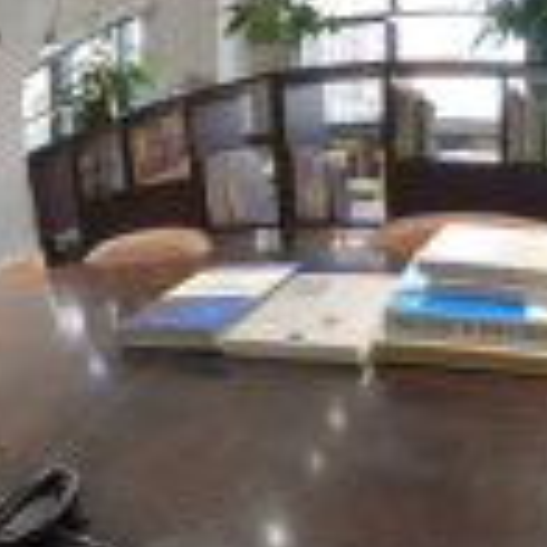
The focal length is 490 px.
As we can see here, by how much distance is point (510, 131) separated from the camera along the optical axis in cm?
142.3

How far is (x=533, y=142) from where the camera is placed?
140.6 cm

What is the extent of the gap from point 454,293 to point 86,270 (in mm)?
916

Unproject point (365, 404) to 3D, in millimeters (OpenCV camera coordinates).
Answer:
(75, 108, 388)

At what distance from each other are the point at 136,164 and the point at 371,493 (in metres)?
2.113

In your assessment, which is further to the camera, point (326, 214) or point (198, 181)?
point (198, 181)

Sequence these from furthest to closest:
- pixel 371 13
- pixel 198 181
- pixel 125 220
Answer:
pixel 371 13 → pixel 125 220 → pixel 198 181

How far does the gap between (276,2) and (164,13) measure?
16.982ft

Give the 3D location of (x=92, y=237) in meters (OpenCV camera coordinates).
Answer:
(-0.950, -0.231, 2.414)

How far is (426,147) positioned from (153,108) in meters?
1.177

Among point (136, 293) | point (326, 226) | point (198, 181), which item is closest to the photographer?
point (136, 293)

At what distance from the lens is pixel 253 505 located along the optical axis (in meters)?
0.296

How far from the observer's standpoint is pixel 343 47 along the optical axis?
5952mm

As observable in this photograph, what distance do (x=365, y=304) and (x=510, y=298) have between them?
181 millimetres

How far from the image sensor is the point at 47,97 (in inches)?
214.43

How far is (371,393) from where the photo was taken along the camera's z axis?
0.402 m

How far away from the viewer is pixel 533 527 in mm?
227

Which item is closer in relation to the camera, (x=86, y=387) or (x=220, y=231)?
(x=86, y=387)

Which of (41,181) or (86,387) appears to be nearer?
(86,387)

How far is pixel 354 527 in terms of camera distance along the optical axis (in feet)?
0.853

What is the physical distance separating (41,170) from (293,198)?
6.415 ft

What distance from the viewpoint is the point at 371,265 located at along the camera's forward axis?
75.6 centimetres

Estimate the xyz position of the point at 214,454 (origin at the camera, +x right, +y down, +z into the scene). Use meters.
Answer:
(-0.049, 0.135, 0.357)
